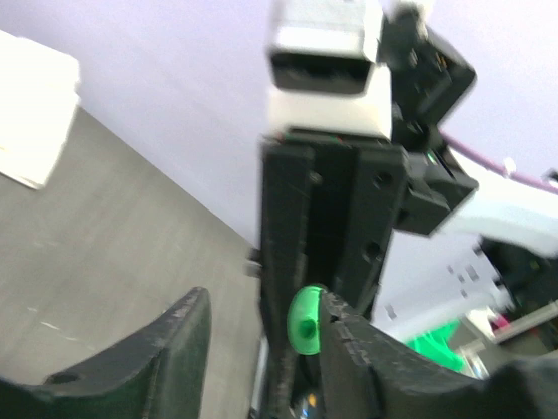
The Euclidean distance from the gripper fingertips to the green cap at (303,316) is 27 millimetres.
